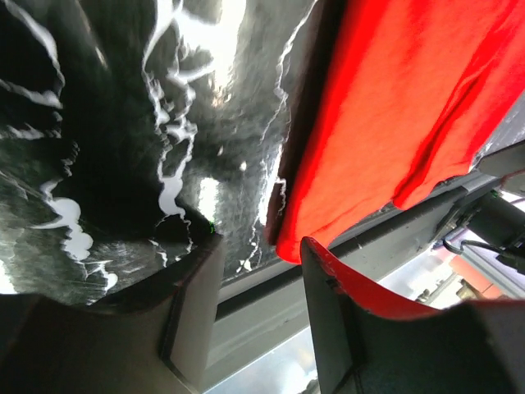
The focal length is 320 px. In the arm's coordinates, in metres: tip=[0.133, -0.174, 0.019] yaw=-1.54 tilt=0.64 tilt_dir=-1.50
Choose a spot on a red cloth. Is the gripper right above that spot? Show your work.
Red cloth: pixel (427, 75)
Going straight down, the gripper lands at: (244, 223)
Offset right in the picture ~ 0.103 m
Offset up in the picture ~ 0.050 m
Picture right, in the arm's axes = (cos(yaw), sin(yaw)) = (cos(-1.54), sin(-1.54)) = (0.031, -1.000)
Picture up, in the arm's axes = (-sin(yaw), cos(yaw)) = (1.000, 0.031)
Move = offset right * picture right + offset up * picture up = 0.103 * (0.031, -1.000) + 0.050 * (1.000, 0.031) = (0.053, -0.101) m
New position = tip + move = (0.133, -0.174) + (0.053, -0.101) = (0.186, -0.275) m
Distance to move = sqrt(0.053**2 + (-0.101)**2) = 0.114 m
Lined up (within 0.02 m)? 0.114 >= 0.02, so no
